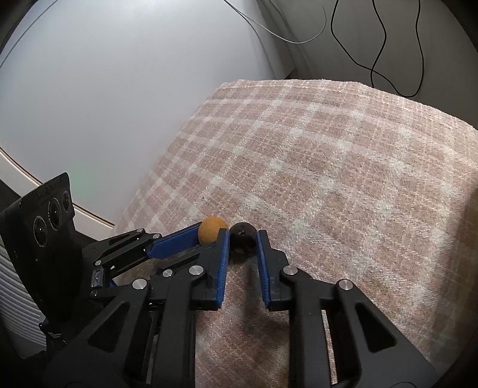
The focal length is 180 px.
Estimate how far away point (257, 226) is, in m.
0.138
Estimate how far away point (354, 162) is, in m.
0.120
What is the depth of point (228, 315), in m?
0.110
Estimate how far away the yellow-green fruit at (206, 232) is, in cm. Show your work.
True span ~ 2.6 cm
Edge pixels: (199, 241), (221, 218)
Apparent span = sqrt((221 - 199)**2 + (241 - 218)**2) = 32 px
Distance = focal length * true span / apparent span = 180 * 2.6 / 32 = 14.6 cm
